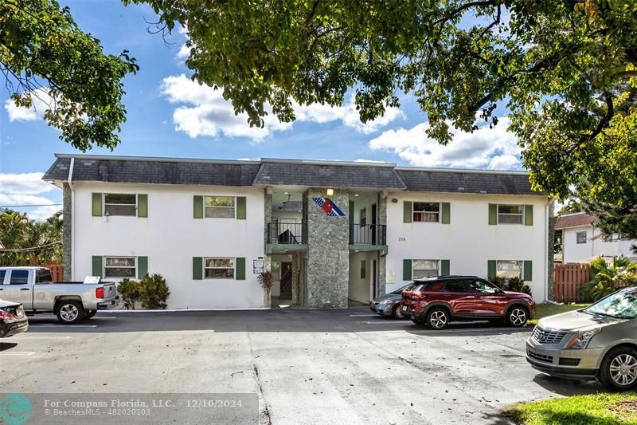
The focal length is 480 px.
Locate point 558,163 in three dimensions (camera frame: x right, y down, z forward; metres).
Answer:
(6.35, -1.31, 12.73)

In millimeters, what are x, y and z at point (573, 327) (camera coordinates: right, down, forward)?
(4273, 1920, 8055)

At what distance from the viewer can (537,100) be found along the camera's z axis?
1096 centimetres

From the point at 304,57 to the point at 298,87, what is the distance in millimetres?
901

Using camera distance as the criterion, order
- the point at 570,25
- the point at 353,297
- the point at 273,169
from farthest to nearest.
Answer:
1. the point at 353,297
2. the point at 273,169
3. the point at 570,25

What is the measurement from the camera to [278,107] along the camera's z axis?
33.3ft

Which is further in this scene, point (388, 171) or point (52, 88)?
point (388, 171)

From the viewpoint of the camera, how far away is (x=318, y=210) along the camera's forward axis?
2123 cm

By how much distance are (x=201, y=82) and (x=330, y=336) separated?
28.3ft

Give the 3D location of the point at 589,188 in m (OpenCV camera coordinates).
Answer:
(8.66, -0.76, 15.36)

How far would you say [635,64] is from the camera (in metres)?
9.01

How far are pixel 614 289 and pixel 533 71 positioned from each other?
18.0m

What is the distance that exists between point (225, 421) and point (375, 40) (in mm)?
5627

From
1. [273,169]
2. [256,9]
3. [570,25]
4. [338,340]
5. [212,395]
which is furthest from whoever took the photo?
[273,169]

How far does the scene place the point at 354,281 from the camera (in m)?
27.3

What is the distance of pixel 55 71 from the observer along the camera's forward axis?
314 inches

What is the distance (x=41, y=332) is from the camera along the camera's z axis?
13.6 metres

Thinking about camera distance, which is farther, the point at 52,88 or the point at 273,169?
the point at 273,169

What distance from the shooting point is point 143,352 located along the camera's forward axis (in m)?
10.8

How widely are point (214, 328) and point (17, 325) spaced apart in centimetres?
533

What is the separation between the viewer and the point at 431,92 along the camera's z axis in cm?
1047

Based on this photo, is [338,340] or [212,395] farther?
[338,340]

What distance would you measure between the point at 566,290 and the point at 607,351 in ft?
60.7
